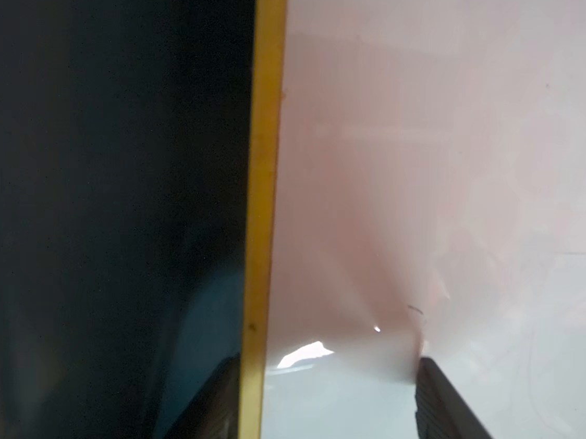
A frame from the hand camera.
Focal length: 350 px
How far forward along the approach axis does the yellow-rimmed whiteboard at <540, 138> sit relative to the gripper's fingertips, in mm? A rough figure will do. Answer: 18 millimeters
To grab the yellow-rimmed whiteboard at <540, 138>, do I steer left or right? Answer: Right
Point the gripper at the yellow-rimmed whiteboard at <540, 138>: going by the camera picture, up or down? Answer: Up
